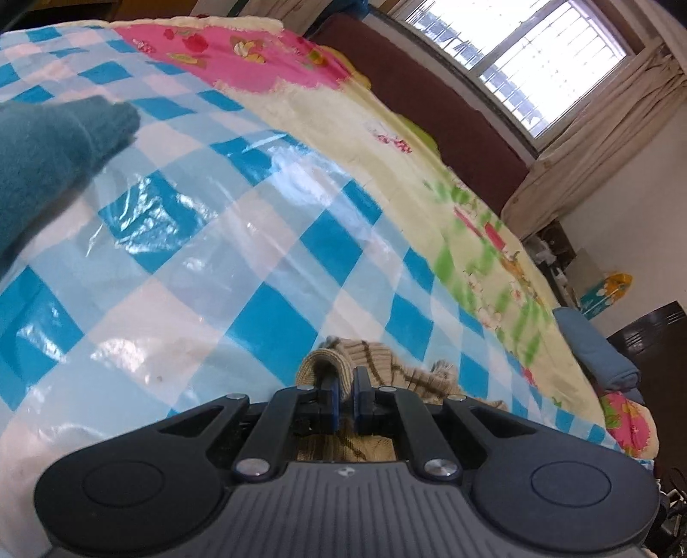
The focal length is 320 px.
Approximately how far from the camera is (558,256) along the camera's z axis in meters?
1.708

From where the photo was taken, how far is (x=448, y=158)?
172.0cm

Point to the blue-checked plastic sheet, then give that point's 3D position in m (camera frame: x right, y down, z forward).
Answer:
[241, 240], at (-0.073, -0.039, 0.211)

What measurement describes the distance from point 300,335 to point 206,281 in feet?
0.237

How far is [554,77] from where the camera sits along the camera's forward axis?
1.465 meters

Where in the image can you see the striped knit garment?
[369,365]

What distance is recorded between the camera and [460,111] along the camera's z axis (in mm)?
1598

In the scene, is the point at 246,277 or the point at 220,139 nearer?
the point at 246,277

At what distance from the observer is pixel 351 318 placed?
0.854 ft

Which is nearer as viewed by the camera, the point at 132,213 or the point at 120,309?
the point at 120,309

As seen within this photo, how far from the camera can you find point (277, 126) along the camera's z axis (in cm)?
35.2

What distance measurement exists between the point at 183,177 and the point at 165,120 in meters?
0.082

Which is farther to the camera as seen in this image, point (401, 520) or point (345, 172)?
point (345, 172)

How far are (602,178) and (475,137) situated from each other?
0.938 metres

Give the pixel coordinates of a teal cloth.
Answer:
(47, 145)

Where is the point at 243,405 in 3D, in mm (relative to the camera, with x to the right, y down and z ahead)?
(-32, 33, 90)

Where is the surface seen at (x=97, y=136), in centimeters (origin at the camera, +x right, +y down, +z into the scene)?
(-14.6, -9.4, 12.6)

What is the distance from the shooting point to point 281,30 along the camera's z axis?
2.500ft

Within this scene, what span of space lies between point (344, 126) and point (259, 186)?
34.3 cm

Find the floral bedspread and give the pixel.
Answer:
[386, 142]

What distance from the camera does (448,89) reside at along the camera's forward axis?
5.124 ft
